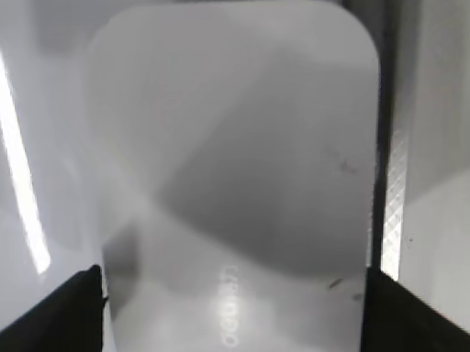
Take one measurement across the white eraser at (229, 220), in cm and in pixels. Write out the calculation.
Real span ≈ 5.9 cm
Endpoints: (102, 220), (371, 220)
Span in the image = 371 - 102 = 269 px
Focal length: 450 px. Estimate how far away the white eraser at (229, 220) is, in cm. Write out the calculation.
Depth = focal length × real span / span in the image = 450 × 5.9 / 269 = 9.9 cm
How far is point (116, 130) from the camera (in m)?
0.10
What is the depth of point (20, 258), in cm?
14.9
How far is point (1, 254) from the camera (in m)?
0.15
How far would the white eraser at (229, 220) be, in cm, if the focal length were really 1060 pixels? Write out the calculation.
Depth = focal length × real span / span in the image = 1060 × 5.9 / 269 = 23.2 cm
